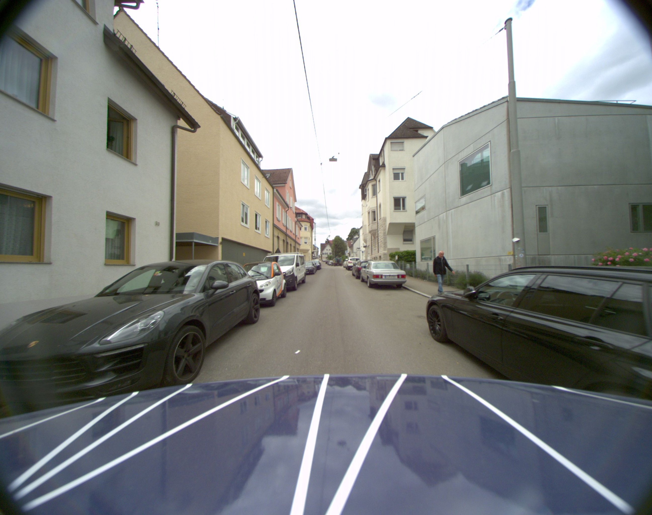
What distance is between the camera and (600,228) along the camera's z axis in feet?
31.3

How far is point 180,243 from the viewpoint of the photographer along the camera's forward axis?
9480mm

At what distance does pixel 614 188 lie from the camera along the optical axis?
9.57 m

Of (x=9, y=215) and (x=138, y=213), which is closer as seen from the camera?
(x=9, y=215)

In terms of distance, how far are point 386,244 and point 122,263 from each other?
74.9 ft

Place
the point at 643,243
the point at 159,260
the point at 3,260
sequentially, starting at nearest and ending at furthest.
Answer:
the point at 3,260 < the point at 159,260 < the point at 643,243

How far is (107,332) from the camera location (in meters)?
2.46

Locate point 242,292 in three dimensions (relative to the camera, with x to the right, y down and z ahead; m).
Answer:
(-1.89, 0.72, 5.11)

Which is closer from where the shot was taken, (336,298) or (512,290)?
(512,290)

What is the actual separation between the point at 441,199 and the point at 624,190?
23.7 ft

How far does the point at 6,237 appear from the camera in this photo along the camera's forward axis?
13.9 ft

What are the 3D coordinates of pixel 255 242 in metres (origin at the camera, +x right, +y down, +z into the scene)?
(-5.36, -1.34, 17.01)

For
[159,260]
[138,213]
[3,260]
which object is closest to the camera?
[3,260]

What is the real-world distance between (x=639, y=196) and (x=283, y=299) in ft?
50.7

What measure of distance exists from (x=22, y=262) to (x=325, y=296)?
826cm

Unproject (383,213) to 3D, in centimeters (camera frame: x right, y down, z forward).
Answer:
(636, -518, 2564)

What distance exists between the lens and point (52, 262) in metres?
4.61

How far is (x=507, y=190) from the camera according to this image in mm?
9897

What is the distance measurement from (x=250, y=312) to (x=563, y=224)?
12.8 meters

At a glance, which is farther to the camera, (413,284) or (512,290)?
(413,284)

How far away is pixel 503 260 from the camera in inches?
398

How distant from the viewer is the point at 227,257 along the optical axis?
13.0 m

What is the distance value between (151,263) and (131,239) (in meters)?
0.96
